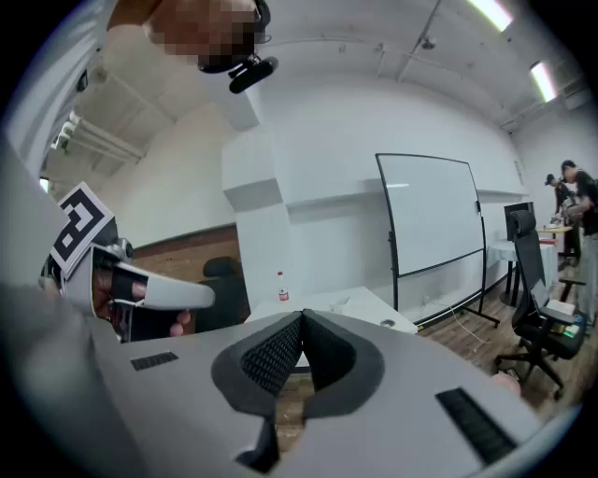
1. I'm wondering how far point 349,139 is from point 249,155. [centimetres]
86.1 centimetres
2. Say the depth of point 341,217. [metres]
Close to 1.176 metres.
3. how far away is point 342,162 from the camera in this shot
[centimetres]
Looks like 106.8 centimetres.
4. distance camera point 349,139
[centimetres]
It's about 107.1 centimetres away.
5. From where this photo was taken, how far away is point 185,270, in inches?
That's 50.9 inches.
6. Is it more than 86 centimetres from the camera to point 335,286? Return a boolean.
true
